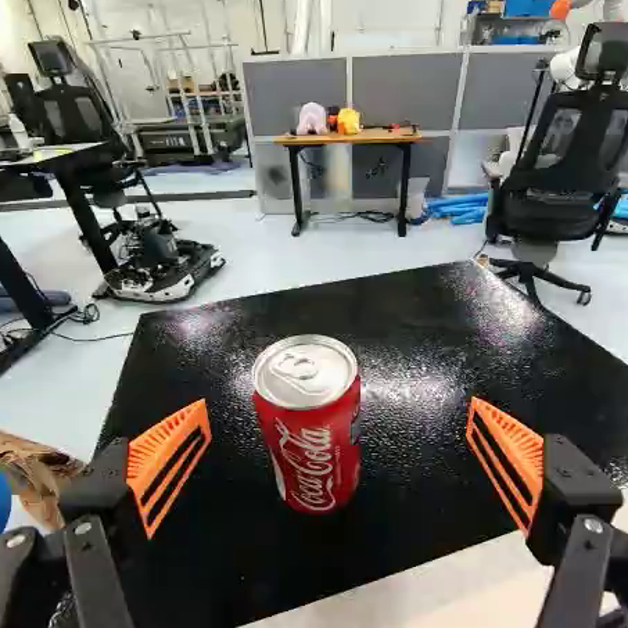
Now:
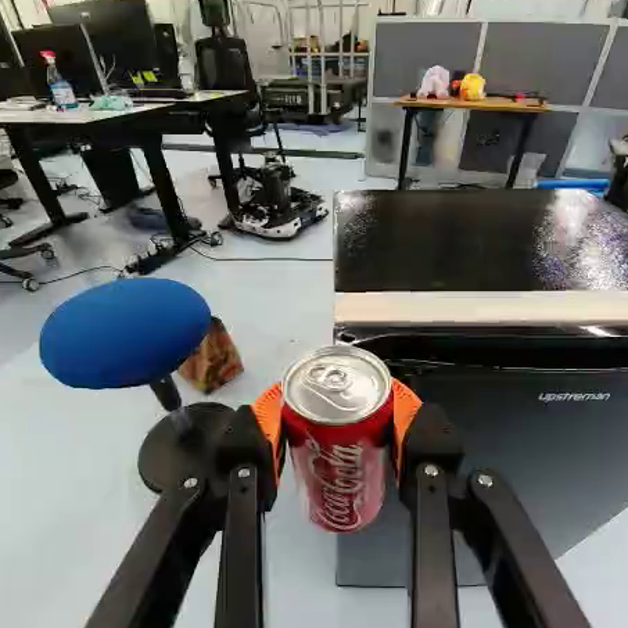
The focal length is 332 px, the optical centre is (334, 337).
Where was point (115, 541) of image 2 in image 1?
out of view
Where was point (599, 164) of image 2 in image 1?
[478, 179]
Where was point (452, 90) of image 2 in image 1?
[330, 126]
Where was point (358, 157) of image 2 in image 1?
[253, 194]
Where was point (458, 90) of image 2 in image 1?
[335, 125]
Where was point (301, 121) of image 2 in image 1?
[188, 162]
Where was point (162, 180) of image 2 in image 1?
[2, 258]
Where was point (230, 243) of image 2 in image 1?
[109, 315]
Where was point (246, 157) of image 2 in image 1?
[122, 210]
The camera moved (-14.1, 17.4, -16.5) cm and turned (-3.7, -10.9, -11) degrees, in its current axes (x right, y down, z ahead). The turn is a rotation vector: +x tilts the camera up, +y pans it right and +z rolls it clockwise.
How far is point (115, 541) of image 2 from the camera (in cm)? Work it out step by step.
Match in image 1: out of view, so can't triangulate
Estimated depth ≈ 85.2 cm
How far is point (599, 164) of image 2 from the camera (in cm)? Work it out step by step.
Match in image 1: (478, 179)
Lens distortion: small
With the camera's turn undone = (478, 179) rotated by (3.7, 10.9, 11) degrees = (603, 173)
Shift in y = 173 − 164 = 9 px, too small to triangulate
Estimated depth ≈ 267.1 cm
